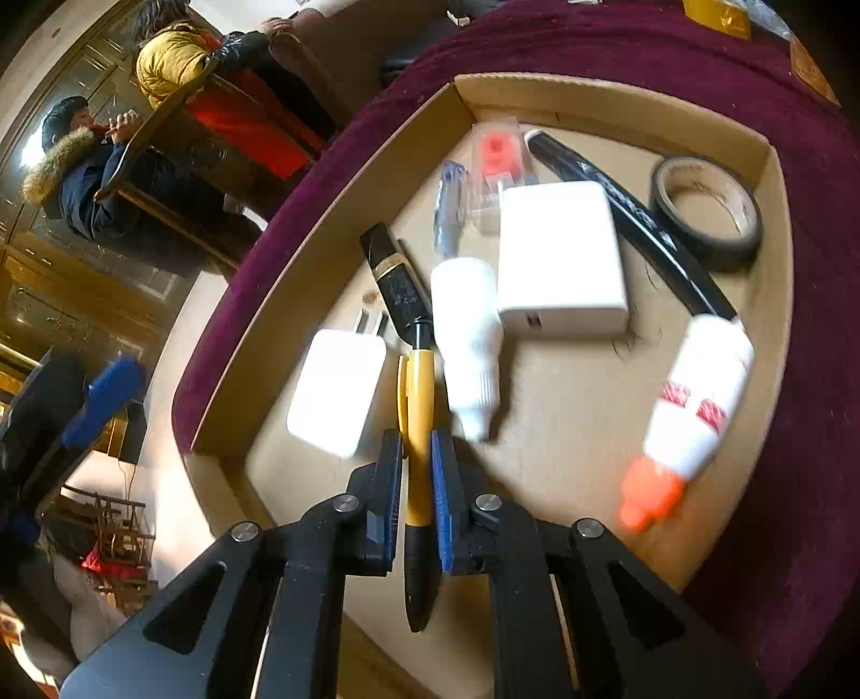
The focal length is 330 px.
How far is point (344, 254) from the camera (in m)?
0.161
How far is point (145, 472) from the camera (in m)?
2.058
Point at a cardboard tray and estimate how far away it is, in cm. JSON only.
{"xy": [300, 268], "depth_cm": 15.0}
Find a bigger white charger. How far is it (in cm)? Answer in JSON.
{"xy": [559, 258], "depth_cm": 9.6}
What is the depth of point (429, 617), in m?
0.098
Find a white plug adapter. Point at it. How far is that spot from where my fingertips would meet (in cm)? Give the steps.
Where the fingertips would meet: at (416, 445), depth ≈ 12.9 cm
White plug adapter: at (336, 394), depth ≈ 12.2 cm
Ahead = object depth - fingertip depth = 12.2 - 12.9 = -0.7 cm
Right of the fingertips ≈ -3.0 cm
Down from the fingertips ≈ -2.1 cm
Total distance = √(ahead² + right² + down²) = √((-0.7)² + (-3.0)² + (-2.1)²) = 3.7 cm
